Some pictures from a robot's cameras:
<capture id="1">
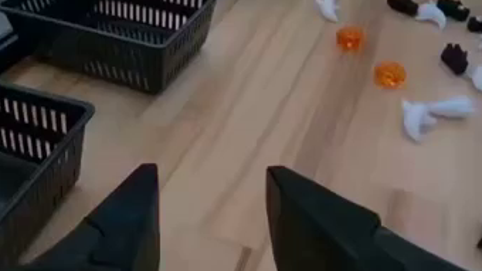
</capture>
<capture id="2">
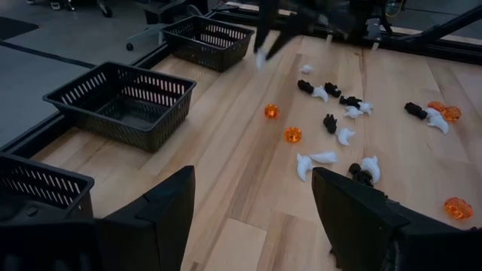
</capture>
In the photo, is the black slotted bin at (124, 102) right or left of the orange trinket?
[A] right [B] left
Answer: B
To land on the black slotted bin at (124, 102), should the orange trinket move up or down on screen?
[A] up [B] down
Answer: A
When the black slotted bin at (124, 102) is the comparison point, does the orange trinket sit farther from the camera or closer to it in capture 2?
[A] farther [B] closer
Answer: B
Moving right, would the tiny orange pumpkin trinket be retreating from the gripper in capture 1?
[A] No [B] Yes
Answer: B
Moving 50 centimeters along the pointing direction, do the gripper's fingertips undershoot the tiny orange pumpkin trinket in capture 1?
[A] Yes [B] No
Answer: B
